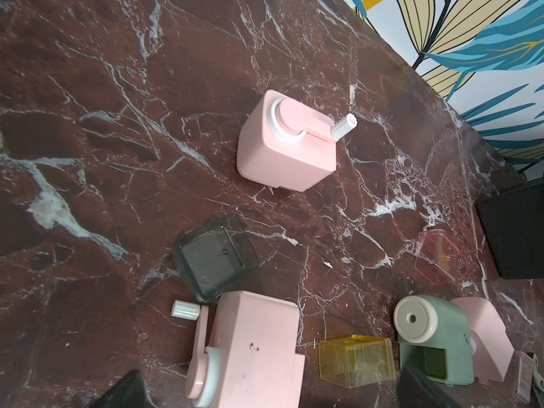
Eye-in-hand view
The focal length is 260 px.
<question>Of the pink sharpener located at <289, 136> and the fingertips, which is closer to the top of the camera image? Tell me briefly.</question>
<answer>The pink sharpener located at <289, 136> is nearer the top of the camera image than the fingertips.</answer>
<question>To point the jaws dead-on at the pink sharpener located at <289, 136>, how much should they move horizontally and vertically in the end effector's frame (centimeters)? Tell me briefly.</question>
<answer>1.4 centimetres right and 5.7 centimetres up in the gripper's frame.</answer>
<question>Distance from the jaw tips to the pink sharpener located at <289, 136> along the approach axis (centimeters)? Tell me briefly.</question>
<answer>Approximately 15.7 centimetres.</answer>
